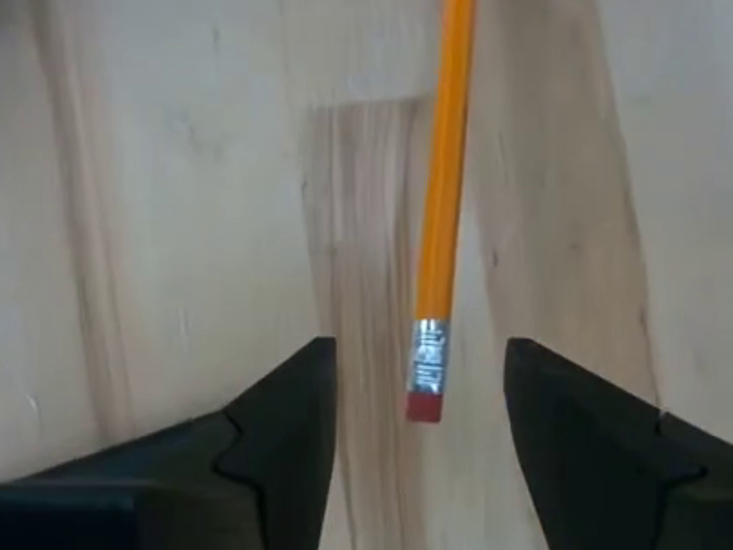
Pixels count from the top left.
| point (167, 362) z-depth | 142 mm |
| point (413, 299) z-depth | 149 mm |
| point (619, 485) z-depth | 67 mm |
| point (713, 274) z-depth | 157 mm |
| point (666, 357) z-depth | 154 mm |
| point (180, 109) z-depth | 146 mm |
